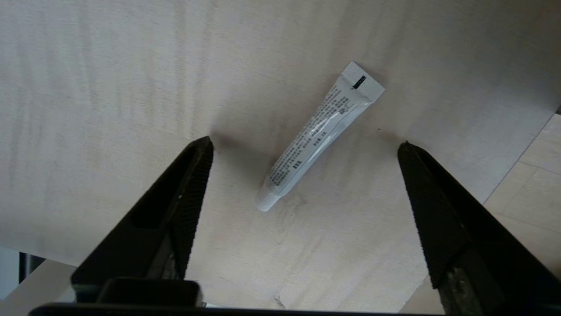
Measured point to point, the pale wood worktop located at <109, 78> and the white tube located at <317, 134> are 9.4 centimeters apart.
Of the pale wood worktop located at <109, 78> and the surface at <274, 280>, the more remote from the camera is the surface at <274, 280>.
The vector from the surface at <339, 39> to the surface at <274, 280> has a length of 13.7 centimeters.
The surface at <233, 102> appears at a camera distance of 12.3 centimeters.
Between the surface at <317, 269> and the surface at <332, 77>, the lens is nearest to the surface at <332, 77>.
